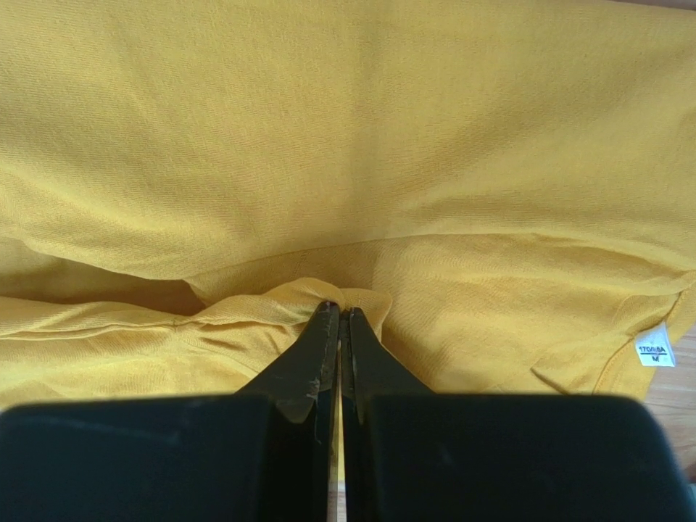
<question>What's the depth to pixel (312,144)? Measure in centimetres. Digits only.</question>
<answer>14.9</answer>
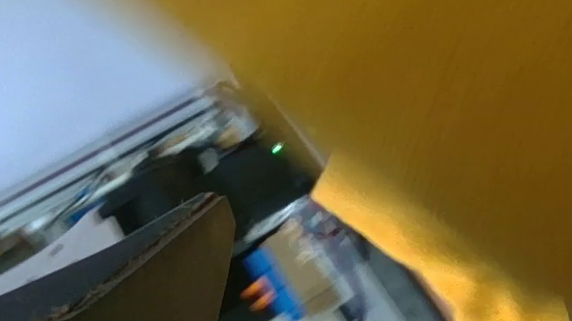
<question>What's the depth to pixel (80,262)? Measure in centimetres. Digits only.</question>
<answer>11.0</answer>
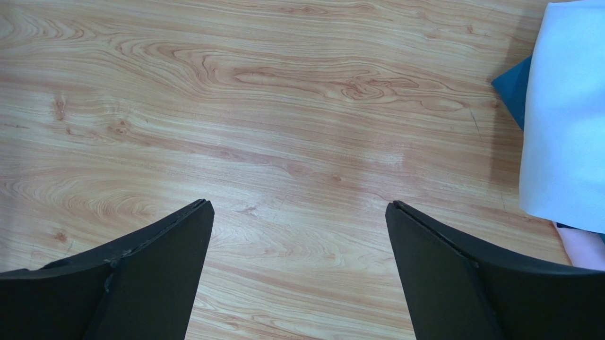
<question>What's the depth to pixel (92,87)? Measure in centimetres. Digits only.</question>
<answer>38.3</answer>
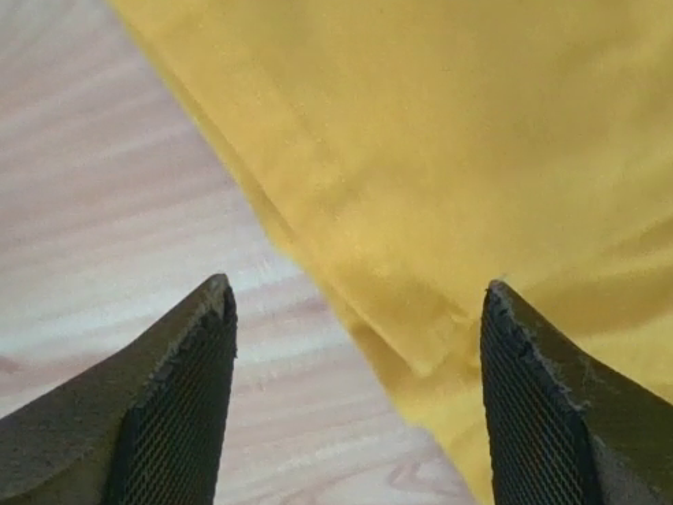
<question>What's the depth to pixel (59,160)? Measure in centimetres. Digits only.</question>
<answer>25.3</answer>
